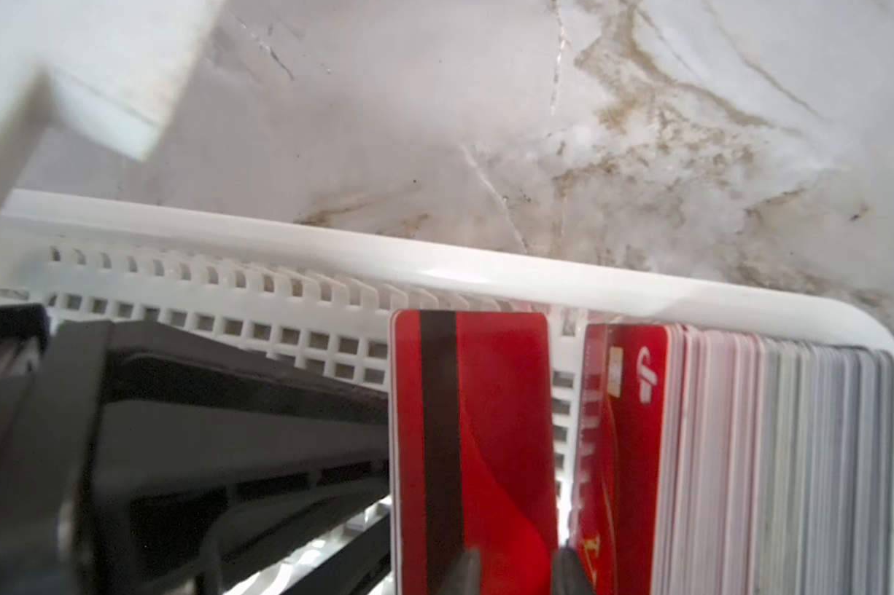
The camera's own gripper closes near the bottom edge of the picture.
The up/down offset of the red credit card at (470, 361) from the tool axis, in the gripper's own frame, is 3.6 cm up.
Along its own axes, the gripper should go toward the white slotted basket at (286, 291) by 7.4 cm left and 2.1 cm up.
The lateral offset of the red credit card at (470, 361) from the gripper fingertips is 0.9 cm left.
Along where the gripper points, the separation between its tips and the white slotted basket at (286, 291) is 7.7 cm.
